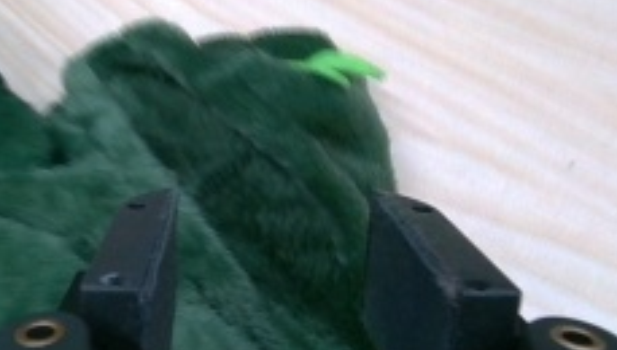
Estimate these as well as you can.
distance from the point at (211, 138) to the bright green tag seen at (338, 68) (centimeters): 4.3
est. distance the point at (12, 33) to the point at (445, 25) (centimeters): 17.2
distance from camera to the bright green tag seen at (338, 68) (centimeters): 17.2
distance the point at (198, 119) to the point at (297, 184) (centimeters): 3.3
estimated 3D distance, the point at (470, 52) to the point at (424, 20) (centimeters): 2.2
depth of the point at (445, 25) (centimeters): 23.7
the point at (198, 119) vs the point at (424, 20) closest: point at (198, 119)
